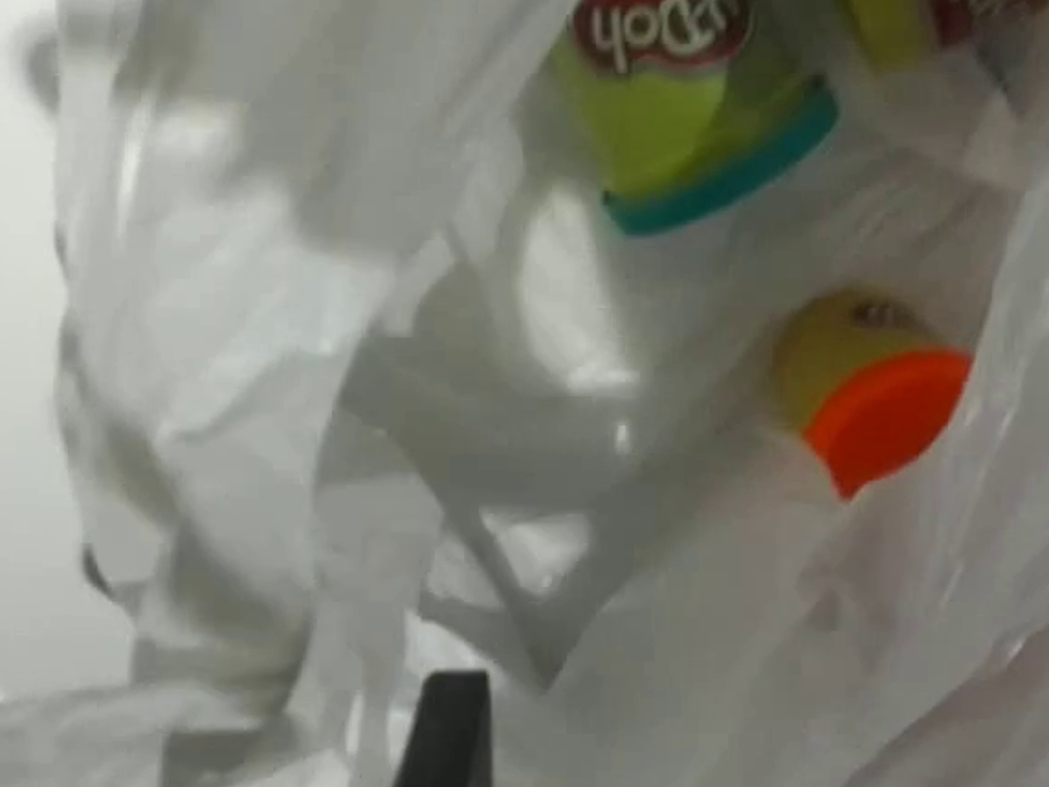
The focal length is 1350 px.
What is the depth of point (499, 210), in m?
0.30
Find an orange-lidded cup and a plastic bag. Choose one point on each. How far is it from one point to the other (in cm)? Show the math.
Orange-lidded cup: at (868, 375), depth: about 28.1 cm
Plastic bag: at (428, 452), depth: about 32.9 cm
Offset in the image plane: about 9.9 cm
Depth offset = 32.9 - 28.1 = 4.8 cm
Distance = sqrt(offset in the image plane^2 + depth offset^2) = sqrt(9.9^2 + 4.8^2) = 11.0 cm
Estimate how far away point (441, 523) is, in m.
0.33
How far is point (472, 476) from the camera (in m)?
0.33
